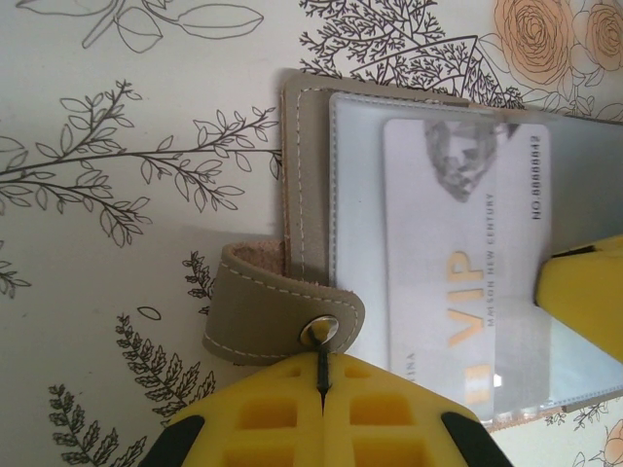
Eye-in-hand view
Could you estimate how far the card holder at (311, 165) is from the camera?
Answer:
3.8 inches
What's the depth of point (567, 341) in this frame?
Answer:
4.9 inches
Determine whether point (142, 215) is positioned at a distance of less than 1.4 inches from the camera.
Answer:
no
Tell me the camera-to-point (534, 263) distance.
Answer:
4.6 inches
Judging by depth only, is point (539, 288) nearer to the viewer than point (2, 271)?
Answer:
no
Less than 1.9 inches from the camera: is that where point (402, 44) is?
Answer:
no
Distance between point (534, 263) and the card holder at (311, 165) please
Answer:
3.0 inches
